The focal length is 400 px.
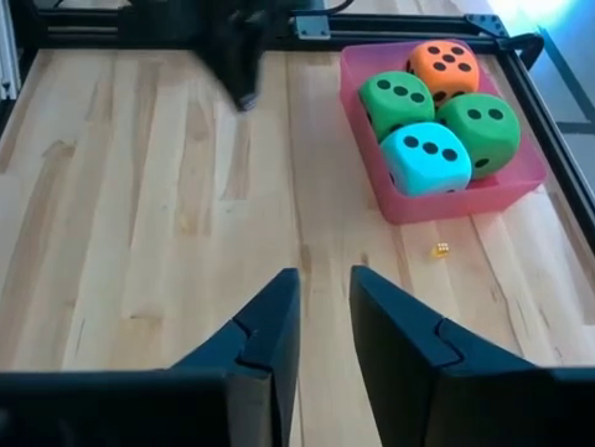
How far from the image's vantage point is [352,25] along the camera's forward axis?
66.1 cm

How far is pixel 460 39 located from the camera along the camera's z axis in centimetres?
66.0

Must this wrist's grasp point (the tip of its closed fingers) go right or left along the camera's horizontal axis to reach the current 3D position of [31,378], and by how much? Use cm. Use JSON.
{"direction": "left", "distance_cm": 3.3}

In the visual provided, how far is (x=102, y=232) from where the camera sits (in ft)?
1.471

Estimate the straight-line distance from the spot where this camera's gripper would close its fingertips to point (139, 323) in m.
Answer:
0.345

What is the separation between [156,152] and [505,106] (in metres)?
0.432

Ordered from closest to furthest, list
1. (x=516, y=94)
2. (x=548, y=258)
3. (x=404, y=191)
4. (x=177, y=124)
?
(x=404, y=191)
(x=548, y=258)
(x=177, y=124)
(x=516, y=94)

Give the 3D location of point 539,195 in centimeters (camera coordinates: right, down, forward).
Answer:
(31.2, -3.6, 52.1)

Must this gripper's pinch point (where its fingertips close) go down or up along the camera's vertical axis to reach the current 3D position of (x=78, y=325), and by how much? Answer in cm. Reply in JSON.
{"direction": "down", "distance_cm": 8.3}

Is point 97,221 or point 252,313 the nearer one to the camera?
point 252,313

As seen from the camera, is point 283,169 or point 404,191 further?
point 283,169

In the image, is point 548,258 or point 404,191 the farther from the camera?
point 548,258

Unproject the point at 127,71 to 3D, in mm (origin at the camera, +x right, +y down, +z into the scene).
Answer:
(-251, -223, 587)

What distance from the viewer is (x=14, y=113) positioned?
530mm

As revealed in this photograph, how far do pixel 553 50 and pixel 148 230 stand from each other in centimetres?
237.8

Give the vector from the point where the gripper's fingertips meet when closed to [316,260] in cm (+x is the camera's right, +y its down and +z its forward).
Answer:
(1.2, 2.3, 34.2)

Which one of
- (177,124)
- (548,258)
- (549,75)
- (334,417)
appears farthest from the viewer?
(549,75)

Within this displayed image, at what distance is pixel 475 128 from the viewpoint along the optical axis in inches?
18.08

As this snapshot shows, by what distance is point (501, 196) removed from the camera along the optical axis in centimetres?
46.9

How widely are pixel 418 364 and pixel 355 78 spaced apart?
52.7 centimetres

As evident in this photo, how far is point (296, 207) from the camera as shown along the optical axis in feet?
1.592

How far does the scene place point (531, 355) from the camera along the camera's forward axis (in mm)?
411

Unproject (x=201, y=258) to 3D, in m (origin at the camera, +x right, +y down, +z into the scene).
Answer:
(-0.105, 0.038, 0.441)

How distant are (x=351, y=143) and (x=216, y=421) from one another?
1.735 feet

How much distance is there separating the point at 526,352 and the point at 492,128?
9.63 inches

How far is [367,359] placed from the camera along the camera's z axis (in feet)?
0.299

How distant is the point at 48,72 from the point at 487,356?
2.248ft
